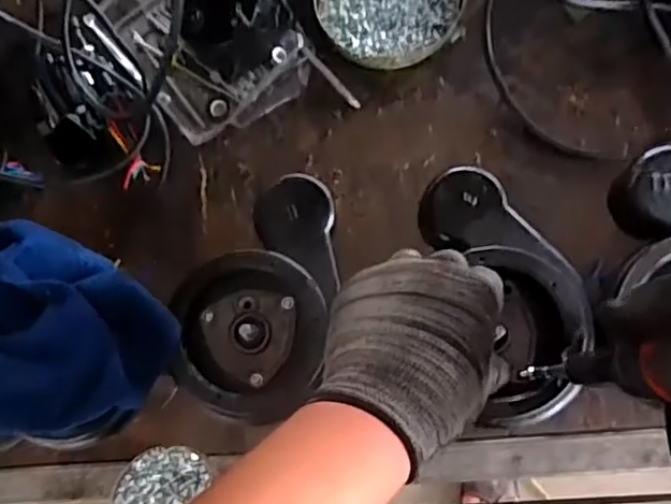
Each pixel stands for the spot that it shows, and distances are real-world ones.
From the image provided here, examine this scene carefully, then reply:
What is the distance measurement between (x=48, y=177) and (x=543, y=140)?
19.37 inches

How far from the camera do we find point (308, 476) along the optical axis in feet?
0.926

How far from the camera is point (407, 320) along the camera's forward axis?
1.189ft

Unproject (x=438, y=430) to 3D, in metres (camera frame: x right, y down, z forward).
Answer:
(0.052, 0.092, 0.338)

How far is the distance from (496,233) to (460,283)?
97 mm

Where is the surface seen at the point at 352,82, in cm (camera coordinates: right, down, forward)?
(1.4, -16.1, 66.5)

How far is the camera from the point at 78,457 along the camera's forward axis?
59.6 cm

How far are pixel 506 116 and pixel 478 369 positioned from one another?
1.199ft

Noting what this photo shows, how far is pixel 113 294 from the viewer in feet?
1.362

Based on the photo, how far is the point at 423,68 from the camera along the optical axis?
0.673 metres

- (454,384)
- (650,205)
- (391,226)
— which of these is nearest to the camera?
(454,384)

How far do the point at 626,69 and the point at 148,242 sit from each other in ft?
1.578

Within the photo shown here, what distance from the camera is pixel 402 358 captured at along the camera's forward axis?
0.350 m

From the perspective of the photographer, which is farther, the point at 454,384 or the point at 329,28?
the point at 329,28

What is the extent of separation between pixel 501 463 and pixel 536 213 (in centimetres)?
23.0

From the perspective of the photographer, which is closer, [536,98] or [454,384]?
[454,384]

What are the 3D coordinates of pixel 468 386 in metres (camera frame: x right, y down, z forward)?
(0.070, 0.072, 0.353)

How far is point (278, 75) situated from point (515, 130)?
23.3cm

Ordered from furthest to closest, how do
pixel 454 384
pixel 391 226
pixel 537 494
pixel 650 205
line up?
pixel 537 494, pixel 391 226, pixel 650 205, pixel 454 384

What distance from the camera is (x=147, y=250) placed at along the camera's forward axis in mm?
650

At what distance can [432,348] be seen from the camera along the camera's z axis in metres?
0.350

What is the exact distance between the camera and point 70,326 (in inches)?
15.40

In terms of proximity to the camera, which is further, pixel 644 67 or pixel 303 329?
pixel 644 67
